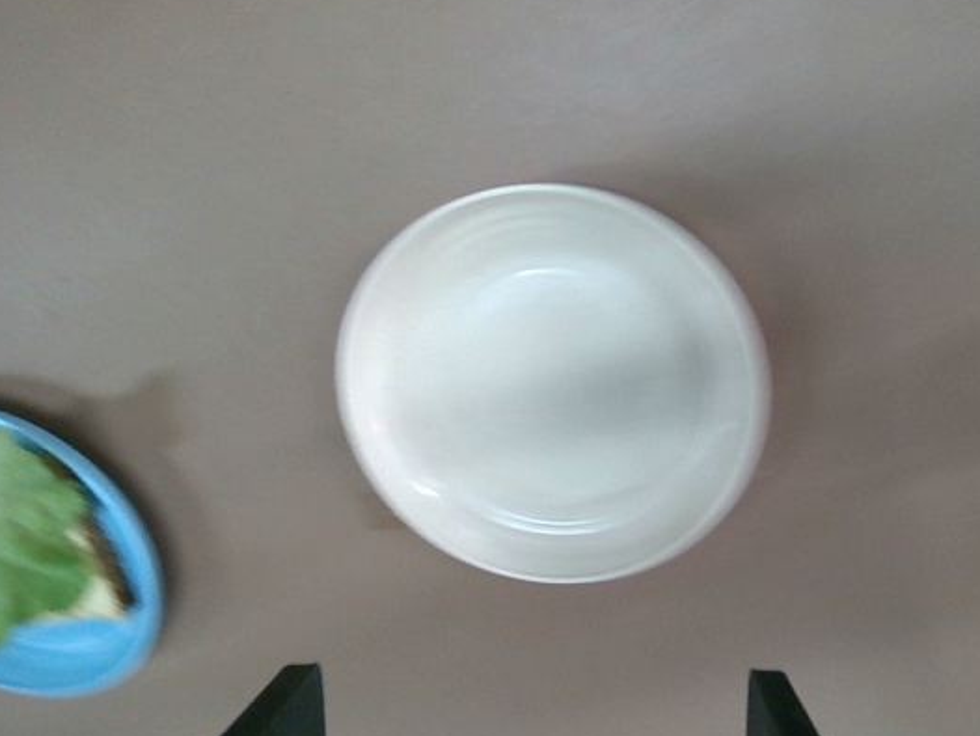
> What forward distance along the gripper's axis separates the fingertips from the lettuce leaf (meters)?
0.239
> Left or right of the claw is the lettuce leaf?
left
